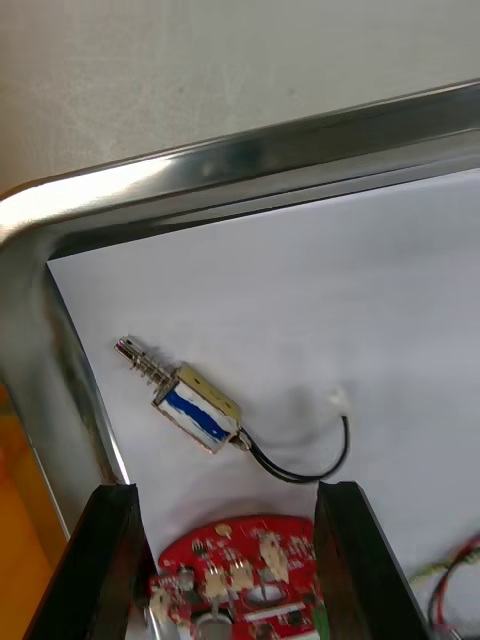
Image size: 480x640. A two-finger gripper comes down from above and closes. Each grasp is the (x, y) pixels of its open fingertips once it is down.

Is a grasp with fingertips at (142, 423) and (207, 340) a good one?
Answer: Yes

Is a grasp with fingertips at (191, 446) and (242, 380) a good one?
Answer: Yes

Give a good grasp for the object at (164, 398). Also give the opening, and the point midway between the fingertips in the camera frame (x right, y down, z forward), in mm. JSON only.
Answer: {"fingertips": [[144, 418], [208, 347]], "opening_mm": 39, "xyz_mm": [-20, 28, 147]}

